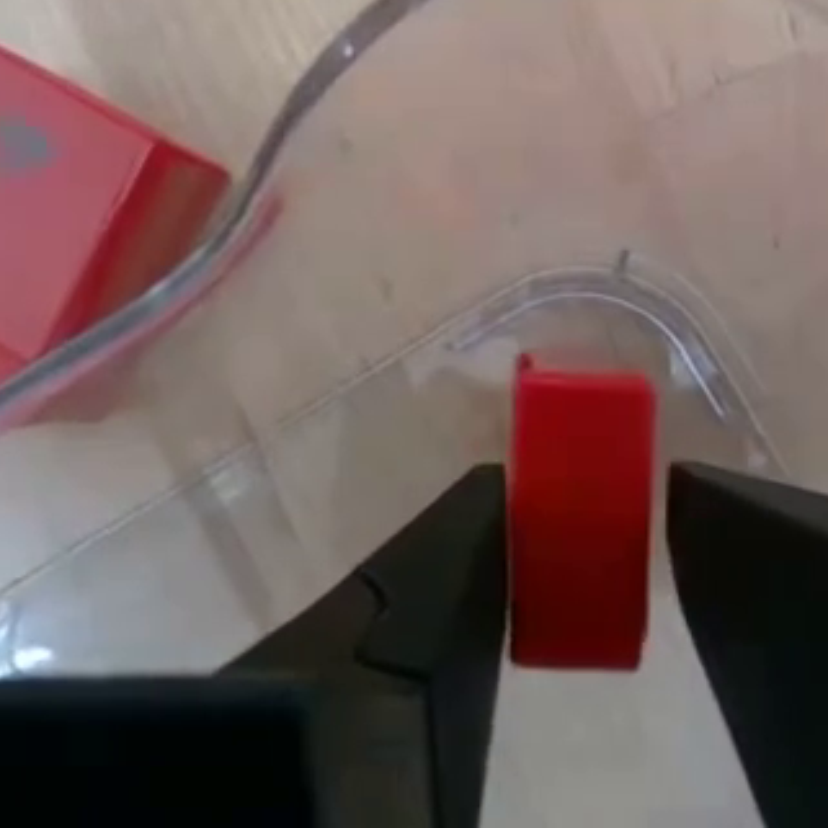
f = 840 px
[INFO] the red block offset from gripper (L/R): 3mm left
